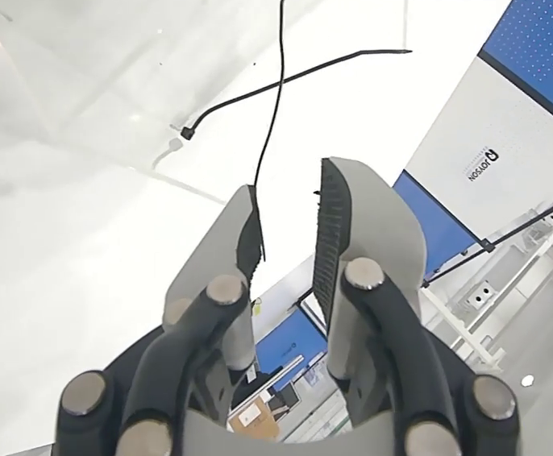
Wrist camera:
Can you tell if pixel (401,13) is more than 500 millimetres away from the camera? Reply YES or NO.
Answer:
NO
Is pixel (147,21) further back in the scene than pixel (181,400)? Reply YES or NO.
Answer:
YES
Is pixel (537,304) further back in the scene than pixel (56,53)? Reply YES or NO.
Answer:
YES
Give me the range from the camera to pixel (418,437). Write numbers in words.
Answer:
Sixty millimetres
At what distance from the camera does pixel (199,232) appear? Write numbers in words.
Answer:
Three hundred two millimetres
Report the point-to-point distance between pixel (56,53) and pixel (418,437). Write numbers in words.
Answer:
One hundred thirty-six millimetres
